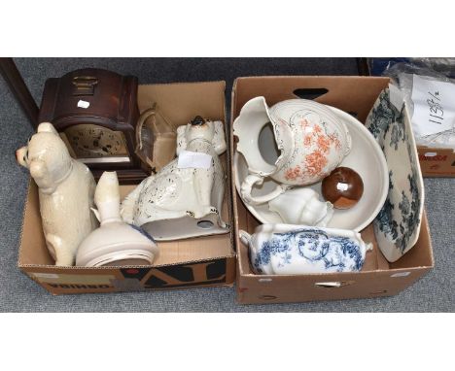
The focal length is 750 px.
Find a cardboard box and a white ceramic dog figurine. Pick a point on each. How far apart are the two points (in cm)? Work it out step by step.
Cardboard box: pixel (374, 261), depth ≈ 177.1 cm
White ceramic dog figurine: pixel (59, 192), depth ≈ 165.4 cm
Gap across the image ≈ 73.5 cm
Depth gap = 177.1 - 165.4 = 11.7 cm
Straight-line distance = √(gap across the image² + depth gap²) = √(73.5² + 11.7²) = 74.4 cm
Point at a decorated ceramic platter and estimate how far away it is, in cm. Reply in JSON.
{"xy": [401, 180], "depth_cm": 168.4}
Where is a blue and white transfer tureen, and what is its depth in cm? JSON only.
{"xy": [304, 250], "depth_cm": 156.1}
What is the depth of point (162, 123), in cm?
190.3
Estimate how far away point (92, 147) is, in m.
1.768
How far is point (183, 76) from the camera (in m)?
2.099
